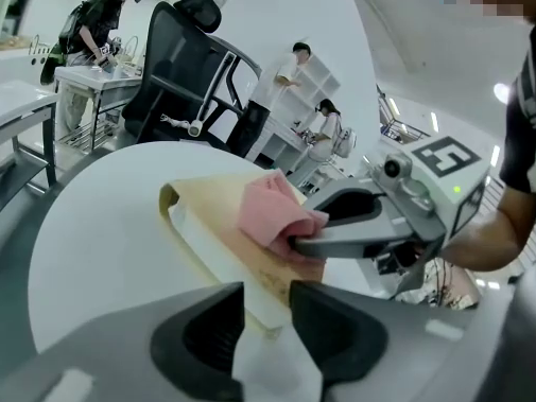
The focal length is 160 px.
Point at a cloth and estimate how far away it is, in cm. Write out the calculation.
Pixel: (272, 210)
Endpoints: (260, 245), (297, 199)
Apparent span = √((297 - 260)² + (245 - 199)²) = 59 px
Physical span ≈ 4.6 cm
Distance from the camera = focal length × physical span / apparent span = 160 × 4.6 / 59 = 12.5 cm
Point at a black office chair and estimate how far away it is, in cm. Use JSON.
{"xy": [186, 70], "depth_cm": 77.4}
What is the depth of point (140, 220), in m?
0.133
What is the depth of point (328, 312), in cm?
6.3
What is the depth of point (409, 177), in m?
0.123
